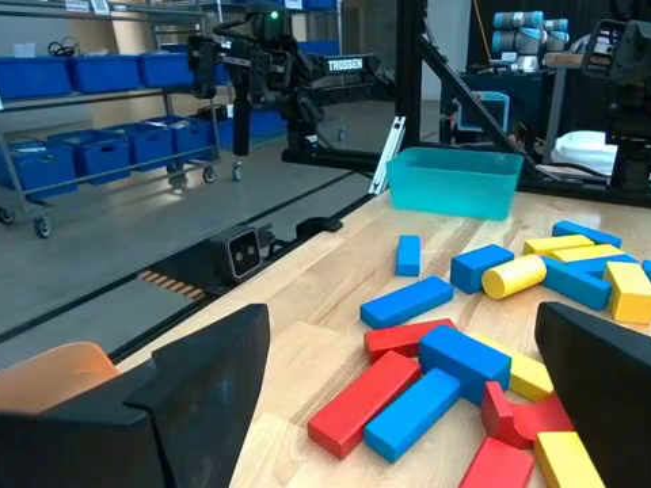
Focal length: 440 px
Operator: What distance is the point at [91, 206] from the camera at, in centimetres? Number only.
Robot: 334.7
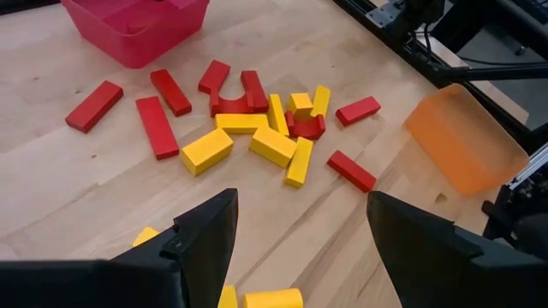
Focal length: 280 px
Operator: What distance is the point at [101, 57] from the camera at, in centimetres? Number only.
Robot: 40.0
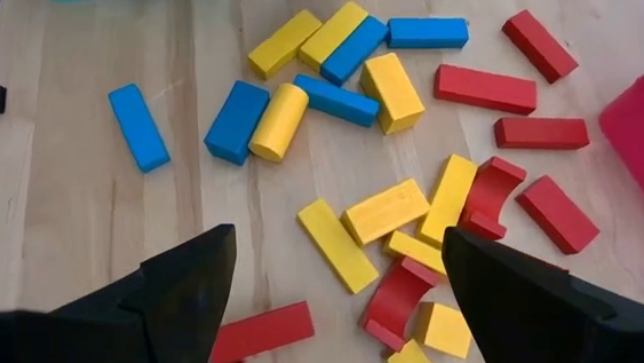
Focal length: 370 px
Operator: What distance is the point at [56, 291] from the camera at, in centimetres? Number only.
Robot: 27.4
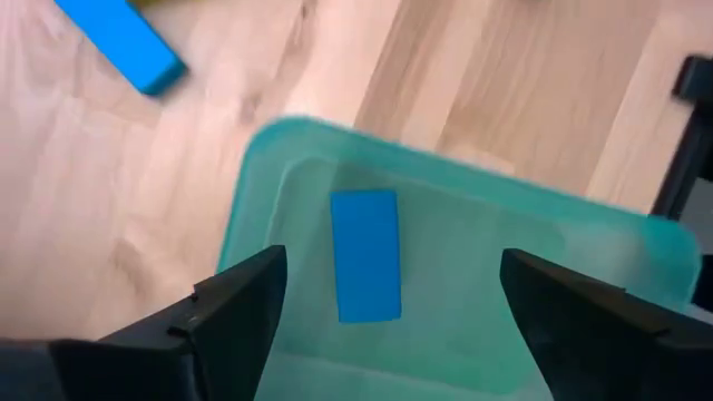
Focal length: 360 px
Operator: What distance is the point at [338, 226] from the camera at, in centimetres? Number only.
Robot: 16.7
